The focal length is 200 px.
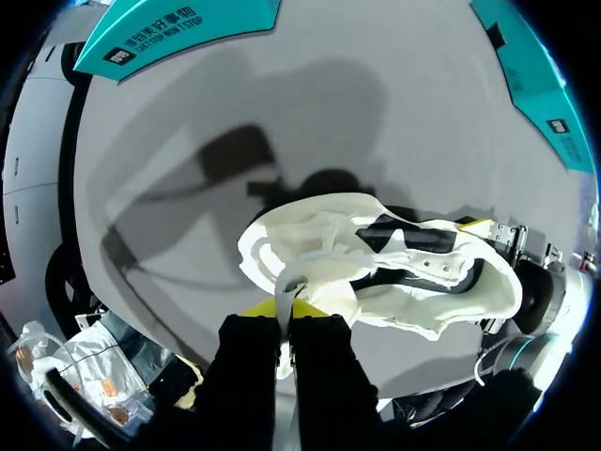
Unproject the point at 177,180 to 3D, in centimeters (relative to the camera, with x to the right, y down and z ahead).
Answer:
(-15.9, -6.0, 23.4)

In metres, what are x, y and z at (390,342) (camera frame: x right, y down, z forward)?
(0.145, 0.176, 0.234)

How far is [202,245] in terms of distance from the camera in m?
0.248

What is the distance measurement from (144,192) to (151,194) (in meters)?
0.022

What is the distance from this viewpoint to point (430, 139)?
0.563ft

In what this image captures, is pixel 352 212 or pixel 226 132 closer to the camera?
pixel 352 212

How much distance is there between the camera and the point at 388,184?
193mm

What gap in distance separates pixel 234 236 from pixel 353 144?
0.569 feet

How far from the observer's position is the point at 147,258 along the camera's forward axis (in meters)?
0.277

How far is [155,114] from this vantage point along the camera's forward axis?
21.9 cm

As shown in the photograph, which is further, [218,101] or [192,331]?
[192,331]

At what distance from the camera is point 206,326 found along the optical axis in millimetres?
284

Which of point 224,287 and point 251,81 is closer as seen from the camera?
point 251,81

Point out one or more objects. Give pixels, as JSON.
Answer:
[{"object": "tongue", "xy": [331, 293]}]

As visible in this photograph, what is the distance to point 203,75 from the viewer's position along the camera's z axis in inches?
7.69

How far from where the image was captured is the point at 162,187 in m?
0.241

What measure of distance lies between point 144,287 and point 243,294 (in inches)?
9.33

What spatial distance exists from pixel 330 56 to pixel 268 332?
0.875 ft
